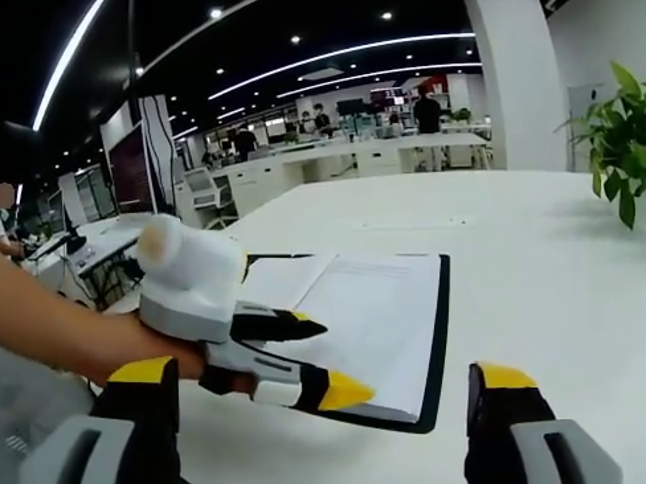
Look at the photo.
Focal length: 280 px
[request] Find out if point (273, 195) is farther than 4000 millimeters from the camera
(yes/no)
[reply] No.
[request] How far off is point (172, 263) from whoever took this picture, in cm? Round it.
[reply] Approx. 14 centimeters.
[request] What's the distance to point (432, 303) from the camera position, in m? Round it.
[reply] Approx. 0.33 meters.
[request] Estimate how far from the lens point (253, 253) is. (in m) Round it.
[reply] Approx. 0.63 meters.
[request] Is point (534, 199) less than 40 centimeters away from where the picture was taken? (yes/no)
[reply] No.
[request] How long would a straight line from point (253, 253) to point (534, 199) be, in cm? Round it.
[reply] Approx. 75 centimeters.
